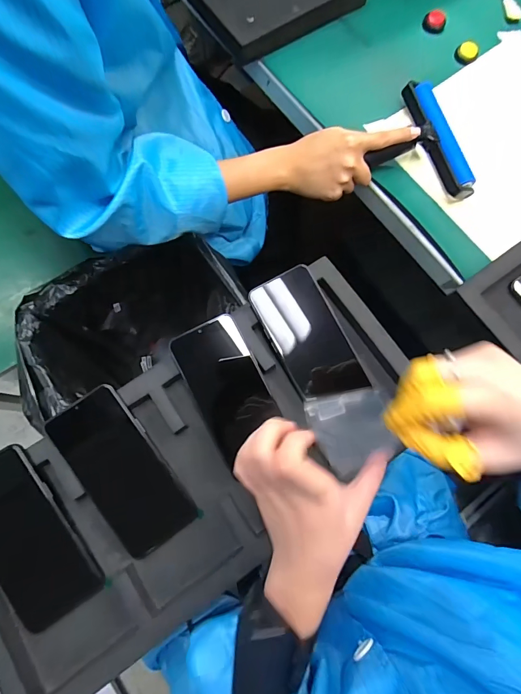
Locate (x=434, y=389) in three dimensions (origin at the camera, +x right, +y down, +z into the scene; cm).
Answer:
(10.8, 2.6, 22.5)

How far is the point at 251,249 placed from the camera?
0.699m

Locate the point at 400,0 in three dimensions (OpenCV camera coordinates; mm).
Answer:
(213, -526, 553)

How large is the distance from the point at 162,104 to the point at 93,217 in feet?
0.815

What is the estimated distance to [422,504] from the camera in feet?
1.484

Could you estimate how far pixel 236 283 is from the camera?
1.837 feet

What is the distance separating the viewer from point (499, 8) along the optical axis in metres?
0.553

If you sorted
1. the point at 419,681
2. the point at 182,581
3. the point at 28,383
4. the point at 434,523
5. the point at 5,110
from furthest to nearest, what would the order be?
the point at 28,383 → the point at 434,523 → the point at 182,581 → the point at 5,110 → the point at 419,681

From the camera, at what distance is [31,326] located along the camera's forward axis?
526 mm

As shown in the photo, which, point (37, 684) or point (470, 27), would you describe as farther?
point (470, 27)

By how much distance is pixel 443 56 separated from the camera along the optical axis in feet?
1.735

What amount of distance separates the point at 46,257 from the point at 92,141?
0.522 metres

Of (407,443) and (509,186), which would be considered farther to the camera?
(509,186)

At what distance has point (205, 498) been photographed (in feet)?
1.238

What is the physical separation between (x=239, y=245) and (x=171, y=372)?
0.375 meters

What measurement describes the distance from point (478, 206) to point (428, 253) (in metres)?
0.315

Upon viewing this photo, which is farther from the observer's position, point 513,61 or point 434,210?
point 513,61

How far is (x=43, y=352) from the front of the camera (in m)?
0.523

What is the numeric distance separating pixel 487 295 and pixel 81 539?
0.499m

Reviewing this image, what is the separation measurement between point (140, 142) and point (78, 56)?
14.7cm

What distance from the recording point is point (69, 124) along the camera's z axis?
0.295 metres

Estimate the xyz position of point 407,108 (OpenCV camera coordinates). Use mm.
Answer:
(201, -326, 497)

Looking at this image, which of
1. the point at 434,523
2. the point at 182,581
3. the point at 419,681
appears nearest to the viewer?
the point at 419,681
